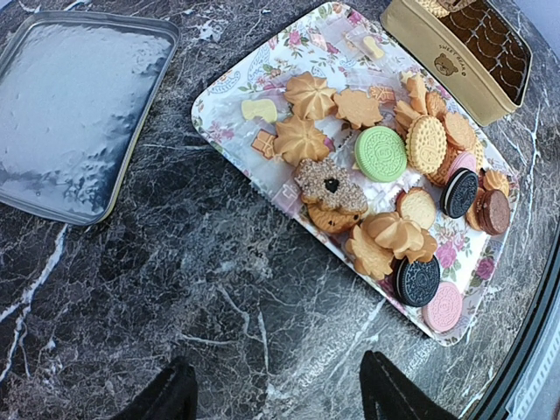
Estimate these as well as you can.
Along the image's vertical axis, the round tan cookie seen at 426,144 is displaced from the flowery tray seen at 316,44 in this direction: down.
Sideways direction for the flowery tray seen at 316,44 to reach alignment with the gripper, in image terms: left.
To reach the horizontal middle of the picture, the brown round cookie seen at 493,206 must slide left.
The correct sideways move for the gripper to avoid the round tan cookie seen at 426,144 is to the left.
